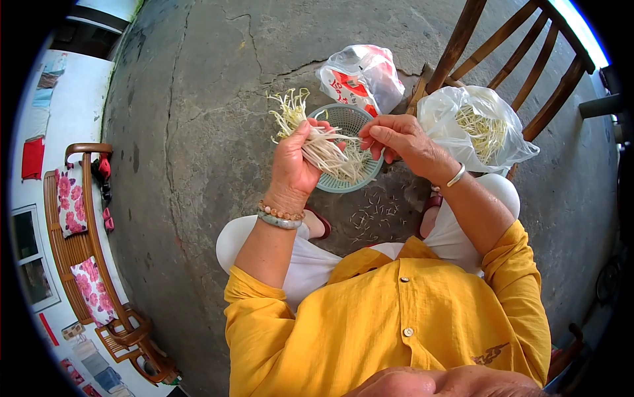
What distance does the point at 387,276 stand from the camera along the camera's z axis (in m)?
0.270

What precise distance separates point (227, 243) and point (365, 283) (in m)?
0.242

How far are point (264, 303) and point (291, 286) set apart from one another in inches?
4.47

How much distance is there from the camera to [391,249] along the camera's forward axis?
38.3 centimetres

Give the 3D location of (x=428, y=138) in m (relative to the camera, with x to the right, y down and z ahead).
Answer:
(0.147, -0.078, 0.248)

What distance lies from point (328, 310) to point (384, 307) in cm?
7.6

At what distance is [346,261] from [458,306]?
0.244 meters

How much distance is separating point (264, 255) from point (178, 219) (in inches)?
35.02

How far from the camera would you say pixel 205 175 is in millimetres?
811

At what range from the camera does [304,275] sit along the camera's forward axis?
0.380 meters

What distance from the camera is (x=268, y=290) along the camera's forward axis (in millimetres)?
284

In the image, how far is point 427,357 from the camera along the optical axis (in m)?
0.145

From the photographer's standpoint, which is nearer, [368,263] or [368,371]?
[368,371]

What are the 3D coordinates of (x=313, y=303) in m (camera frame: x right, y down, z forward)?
(-0.014, 0.154, 0.259)

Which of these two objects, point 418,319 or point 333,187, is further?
point 333,187

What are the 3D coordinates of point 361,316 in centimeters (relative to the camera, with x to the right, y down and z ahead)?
(4.8, 15.3, 21.9)

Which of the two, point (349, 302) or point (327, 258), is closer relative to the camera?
point (349, 302)

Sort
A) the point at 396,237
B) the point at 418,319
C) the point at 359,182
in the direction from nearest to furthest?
1. the point at 418,319
2. the point at 359,182
3. the point at 396,237

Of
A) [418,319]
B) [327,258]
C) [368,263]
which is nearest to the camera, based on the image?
[418,319]

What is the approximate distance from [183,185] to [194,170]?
115 mm

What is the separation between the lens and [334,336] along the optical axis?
0.205 m

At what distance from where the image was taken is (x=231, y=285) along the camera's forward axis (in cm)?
27.4

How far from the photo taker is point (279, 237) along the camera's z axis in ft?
0.932
